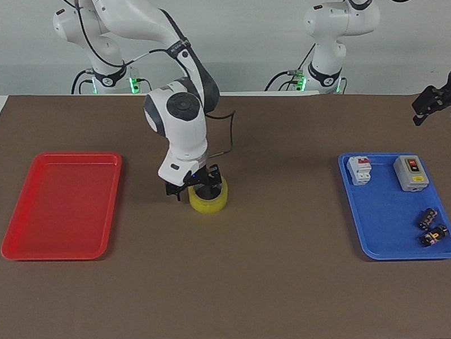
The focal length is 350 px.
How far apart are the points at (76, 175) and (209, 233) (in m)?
0.436
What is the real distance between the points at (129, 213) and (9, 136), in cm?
50.6
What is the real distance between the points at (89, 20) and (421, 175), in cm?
109.7
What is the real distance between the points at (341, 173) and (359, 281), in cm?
31.4
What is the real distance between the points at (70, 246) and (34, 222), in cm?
13.2
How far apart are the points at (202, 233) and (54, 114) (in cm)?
67.2
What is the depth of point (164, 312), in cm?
81.9
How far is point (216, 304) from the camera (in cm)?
83.0
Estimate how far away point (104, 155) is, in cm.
105.5
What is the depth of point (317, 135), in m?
1.145
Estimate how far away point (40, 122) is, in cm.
115.5
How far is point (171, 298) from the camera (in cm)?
83.8
